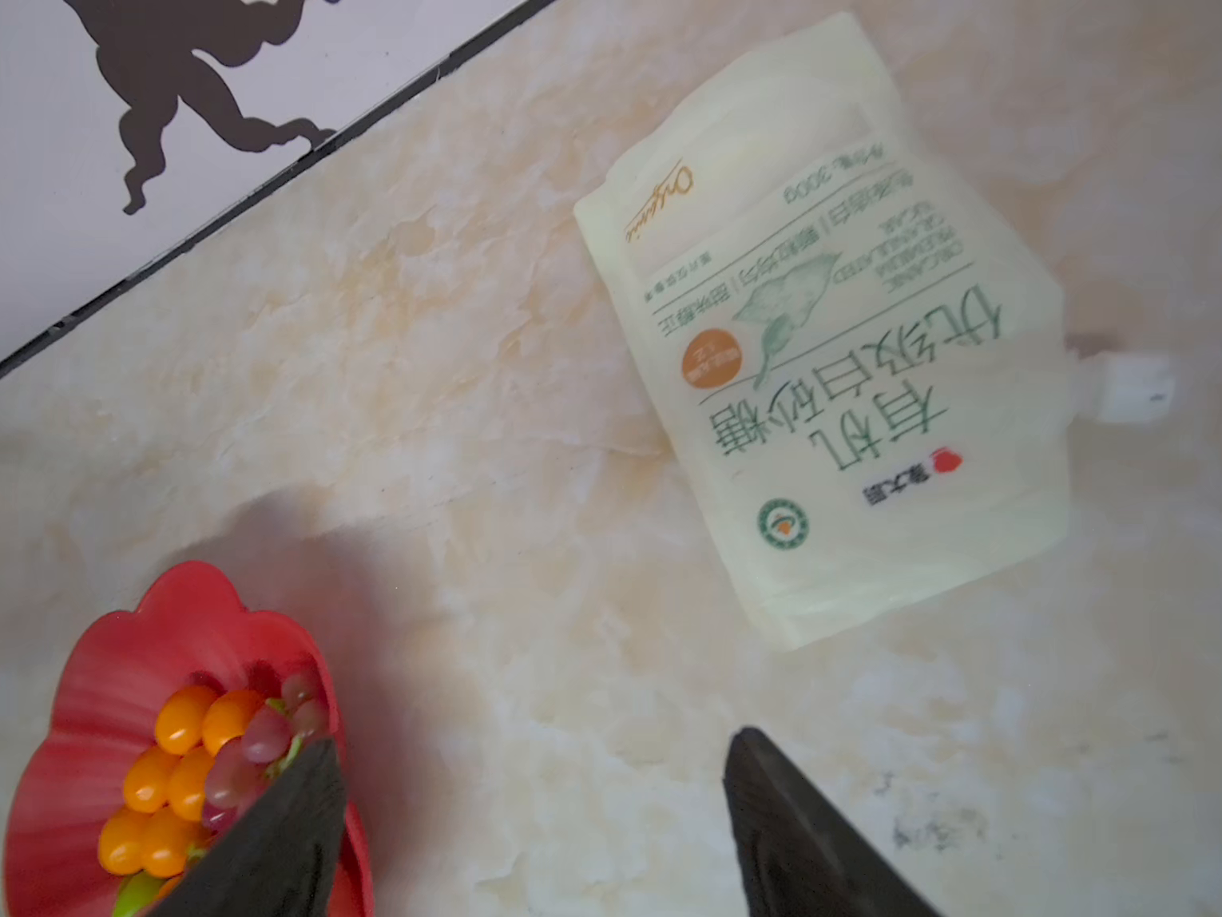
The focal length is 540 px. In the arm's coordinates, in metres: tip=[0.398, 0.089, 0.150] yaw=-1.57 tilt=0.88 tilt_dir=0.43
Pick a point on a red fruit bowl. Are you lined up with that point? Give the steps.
Red fruit bowl: at (190, 637)
Where the gripper would land if it went straight down: (687, 693)
Offset right in the image ≈ -0.261 m
Offset up in the image ≈ 0.022 m
Image right, in the arm's axes = (cos(yaw), sin(yaw)) = (cos(-1.57), sin(-1.57)) = (0.001, -1.000)
Image up, in the arm's axes = (-sin(yaw), cos(yaw)) = (1.000, 0.001)
Move = offset right × image right + offset up × image up = -0.261 × (0.001, -1.000) + 0.022 × (1.000, 0.001) = (0.022, 0.261) m
Target = tip + move = (0.398, 0.089) + (0.022, 0.261) = (0.420, 0.350) m
Length of the move = √(0.022² + 0.261²) = 0.262 m
Lined up (within 0.02 m)? 0.262 ≥ 0.02, so no
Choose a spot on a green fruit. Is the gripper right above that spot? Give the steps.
Green fruit: at (136, 893)
Where the gripper would land if it went straight down: (687, 693)
Offset right in the image ≈ -0.286 m
Offset up in the image ≈ -0.097 m
Image right, in the arm's axes = (cos(yaw), sin(yaw)) = (cos(-1.57), sin(-1.57)) = (0.001, -1.000)
Image up, in the arm's axes = (-sin(yaw), cos(yaw)) = (1.000, 0.001)
Move = offset right × image right + offset up × image up = -0.286 × (0.001, -1.000) + (-0.097) × (1.000, 0.001) = (-0.097, 0.286) m
Target = tip + move = (0.398, 0.089) + (-0.097, 0.286) = (0.301, 0.375) m
Length of the move = √((-0.097)² + 0.286²) = 0.302 m
Lined up (within 0.02 m)? 0.302 ≥ 0.02, so no
